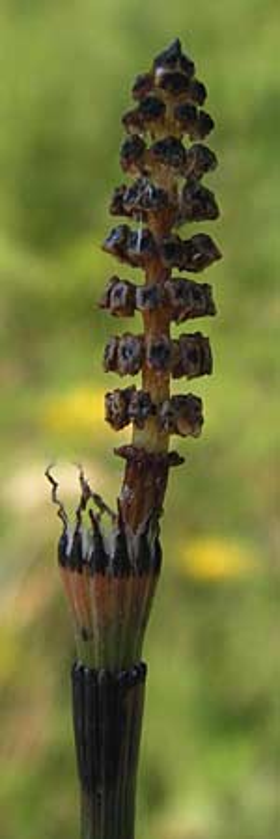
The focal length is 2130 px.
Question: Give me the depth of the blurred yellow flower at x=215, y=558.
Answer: 25.3 in.

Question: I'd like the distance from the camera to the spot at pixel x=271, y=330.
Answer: Roughly 25.5 in from the viewpoint.

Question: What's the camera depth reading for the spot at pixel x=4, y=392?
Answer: About 25.5 in.

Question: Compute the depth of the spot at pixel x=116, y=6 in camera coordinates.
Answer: Estimated at 25.8 in.

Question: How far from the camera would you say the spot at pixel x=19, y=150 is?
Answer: That's 25.6 in.

